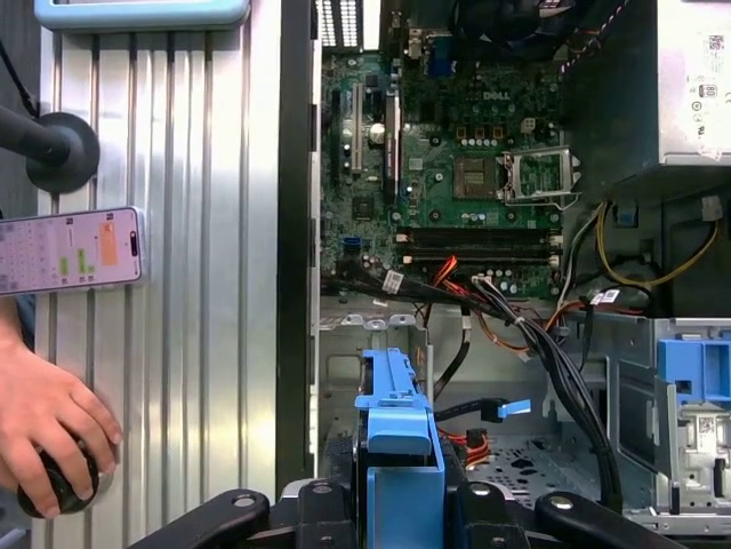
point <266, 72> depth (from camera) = 46.9 cm
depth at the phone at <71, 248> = 45.6 cm
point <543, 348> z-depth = 37.5 cm
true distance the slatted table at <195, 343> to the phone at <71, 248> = 15.8 cm
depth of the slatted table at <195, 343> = 46.2 cm
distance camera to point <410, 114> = 45.1 cm
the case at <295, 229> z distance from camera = 29.1 cm
